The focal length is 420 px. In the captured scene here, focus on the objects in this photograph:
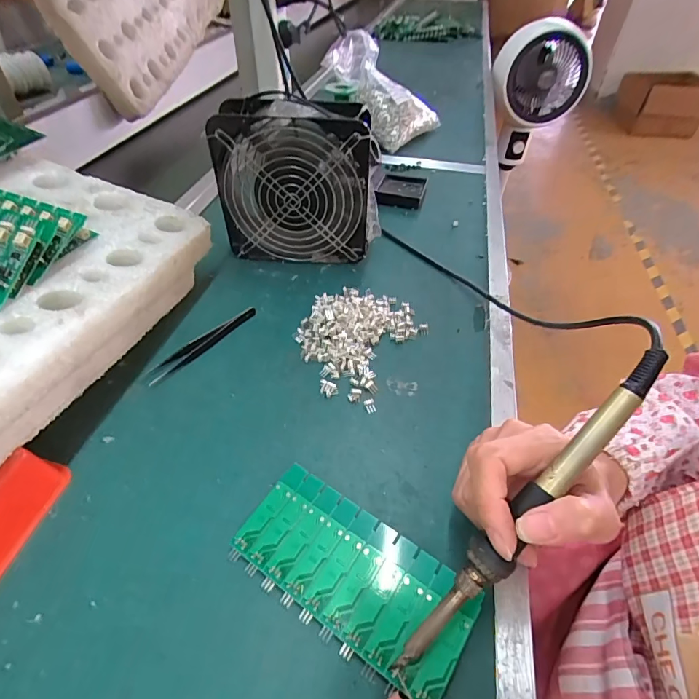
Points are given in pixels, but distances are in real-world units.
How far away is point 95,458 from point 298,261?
10.80 inches

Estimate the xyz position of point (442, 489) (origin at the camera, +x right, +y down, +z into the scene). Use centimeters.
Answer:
(6.4, 9.7, 29.1)

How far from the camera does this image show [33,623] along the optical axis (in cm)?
23.3

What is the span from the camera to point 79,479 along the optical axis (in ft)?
0.953

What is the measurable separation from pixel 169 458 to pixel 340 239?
271 mm

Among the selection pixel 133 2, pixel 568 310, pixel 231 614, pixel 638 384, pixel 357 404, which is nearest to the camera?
pixel 638 384

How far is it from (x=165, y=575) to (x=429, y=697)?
160mm

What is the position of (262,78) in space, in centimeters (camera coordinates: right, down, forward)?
(-12.5, -39.0, 60.3)

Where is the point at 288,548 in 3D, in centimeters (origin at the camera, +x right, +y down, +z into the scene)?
(-3.7, 12.1, 25.6)

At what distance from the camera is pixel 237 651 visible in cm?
22.8

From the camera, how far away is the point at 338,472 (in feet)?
0.979

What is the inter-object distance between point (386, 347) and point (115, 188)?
30.4cm

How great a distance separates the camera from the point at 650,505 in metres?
0.277

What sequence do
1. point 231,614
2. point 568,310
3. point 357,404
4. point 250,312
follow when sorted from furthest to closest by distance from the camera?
point 568,310 → point 250,312 → point 357,404 → point 231,614

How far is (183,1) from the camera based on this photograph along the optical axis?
77.7 cm

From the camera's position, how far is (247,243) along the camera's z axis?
45.7cm

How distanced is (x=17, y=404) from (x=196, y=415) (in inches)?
4.61

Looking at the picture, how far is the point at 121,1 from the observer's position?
62.4 centimetres

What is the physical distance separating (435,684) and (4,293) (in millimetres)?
339

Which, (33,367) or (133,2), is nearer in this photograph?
(33,367)

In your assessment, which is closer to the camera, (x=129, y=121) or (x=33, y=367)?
(x=33, y=367)

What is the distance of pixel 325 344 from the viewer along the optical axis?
378 mm

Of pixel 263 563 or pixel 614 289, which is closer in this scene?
pixel 263 563
